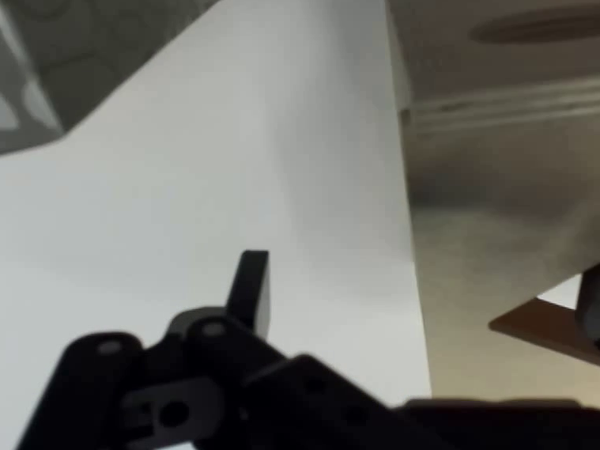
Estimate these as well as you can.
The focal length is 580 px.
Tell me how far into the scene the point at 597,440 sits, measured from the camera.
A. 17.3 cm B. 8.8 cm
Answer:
B
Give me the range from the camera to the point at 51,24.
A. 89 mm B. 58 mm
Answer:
A
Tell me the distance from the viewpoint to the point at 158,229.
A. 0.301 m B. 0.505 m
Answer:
A
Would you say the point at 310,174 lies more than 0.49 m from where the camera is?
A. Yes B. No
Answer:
B
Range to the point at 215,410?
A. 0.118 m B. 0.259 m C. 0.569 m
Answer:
A
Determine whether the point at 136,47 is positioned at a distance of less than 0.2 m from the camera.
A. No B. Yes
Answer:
B
